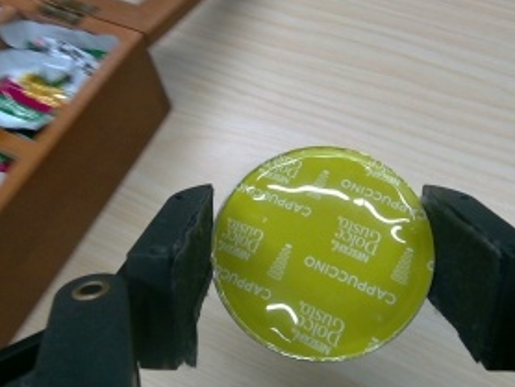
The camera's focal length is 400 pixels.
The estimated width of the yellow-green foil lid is 5 cm.
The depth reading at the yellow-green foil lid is 8 cm.
